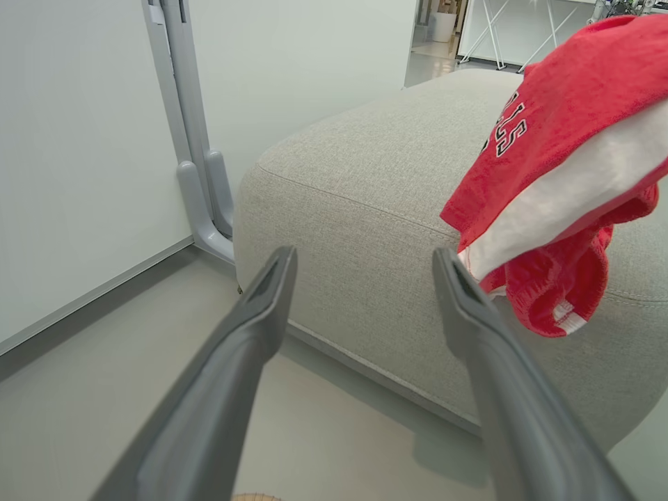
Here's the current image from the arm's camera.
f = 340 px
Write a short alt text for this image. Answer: A robot gripper facing a grey padded seat with red and white clothing draped over it.
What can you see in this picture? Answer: A red garment with a white stripe and dark lettering hangs over a light grey upholstered seat, with white panels on grey supports to the left and my two gripper fingers in the foreground.
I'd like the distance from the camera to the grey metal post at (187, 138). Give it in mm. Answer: Relative to the camera, the grey metal post at (187, 138) sits at a depth of 697 millimetres.
